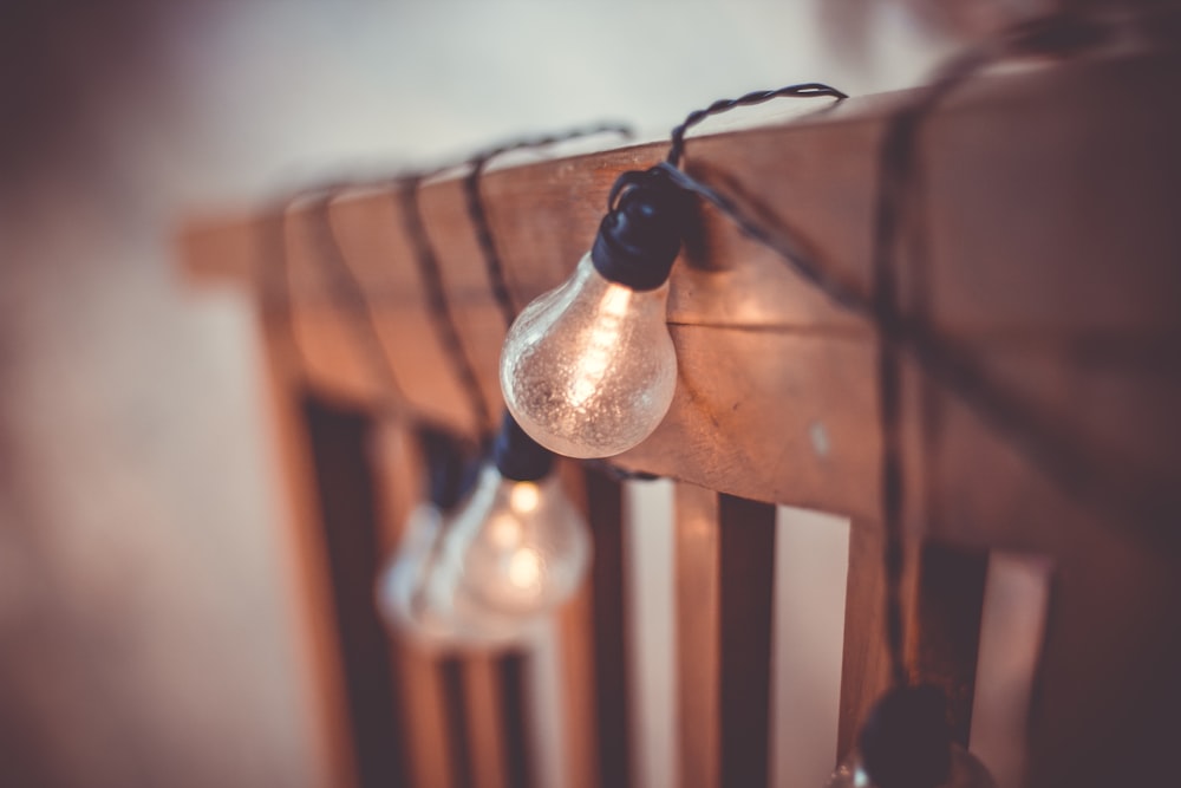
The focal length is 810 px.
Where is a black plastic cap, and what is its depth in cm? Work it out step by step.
Pixel: (641, 235)
Edges: (619, 282), (666, 178)
Span in the image = √((666 − 619)² + (282 − 178)²) = 114 px
Actual span ≈ 3.4 cm
Distance from the camera = focal length × actual span / span in the image = 810 × 3.4 / 114 = 24.2 cm
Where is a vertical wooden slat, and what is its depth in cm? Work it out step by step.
Pixel: (862, 633)
Edges: (843, 756), (869, 522)
Span in the image = √((869 − 843)² + (756 − 522)²) = 235 px
Actual span ≈ 8.9 cm
Distance from the camera = focal length × actual span / span in the image = 810 × 8.9 / 235 = 30.7 cm
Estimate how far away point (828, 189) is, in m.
0.229
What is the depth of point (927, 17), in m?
0.441
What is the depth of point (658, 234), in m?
0.241
